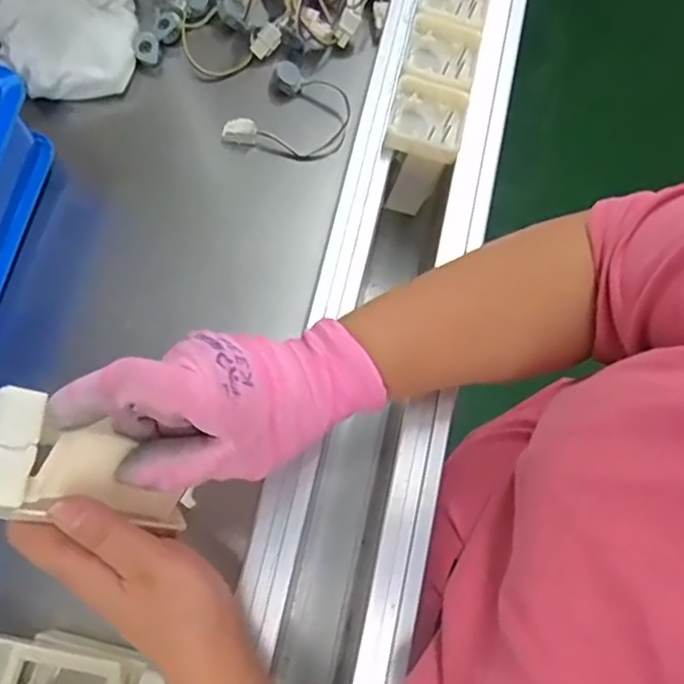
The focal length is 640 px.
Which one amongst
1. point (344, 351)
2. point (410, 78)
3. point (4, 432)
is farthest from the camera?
point (410, 78)

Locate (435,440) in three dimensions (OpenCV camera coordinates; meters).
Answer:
(0.058, 0.060, 0.394)

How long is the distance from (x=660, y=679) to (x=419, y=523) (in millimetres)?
198

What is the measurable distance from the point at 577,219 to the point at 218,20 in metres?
0.468

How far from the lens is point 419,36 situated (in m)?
0.474

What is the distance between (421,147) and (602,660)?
335mm

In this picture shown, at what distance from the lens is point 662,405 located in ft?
0.764

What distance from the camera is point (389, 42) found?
48.6 centimetres

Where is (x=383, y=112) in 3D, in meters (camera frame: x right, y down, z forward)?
(0.030, -0.167, 0.467)

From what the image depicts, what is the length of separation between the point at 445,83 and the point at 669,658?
38.6cm

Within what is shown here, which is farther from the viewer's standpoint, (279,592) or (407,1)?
(407,1)

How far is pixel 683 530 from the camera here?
0.694 feet

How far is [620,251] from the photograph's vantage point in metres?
0.318

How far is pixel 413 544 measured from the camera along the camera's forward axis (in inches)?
15.41

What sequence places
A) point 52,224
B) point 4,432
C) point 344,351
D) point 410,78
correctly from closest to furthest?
1. point 4,432
2. point 344,351
3. point 410,78
4. point 52,224

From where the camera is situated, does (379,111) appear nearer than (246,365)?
No

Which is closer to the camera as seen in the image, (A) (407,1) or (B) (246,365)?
(B) (246,365)

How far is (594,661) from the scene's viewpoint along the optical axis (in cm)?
22.0

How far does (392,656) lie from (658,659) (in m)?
0.196

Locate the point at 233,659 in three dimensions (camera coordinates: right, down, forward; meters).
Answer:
(-0.049, 0.145, 0.293)

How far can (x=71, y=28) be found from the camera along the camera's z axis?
60.7cm

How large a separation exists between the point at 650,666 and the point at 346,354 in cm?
18.2

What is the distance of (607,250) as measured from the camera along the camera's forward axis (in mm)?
325
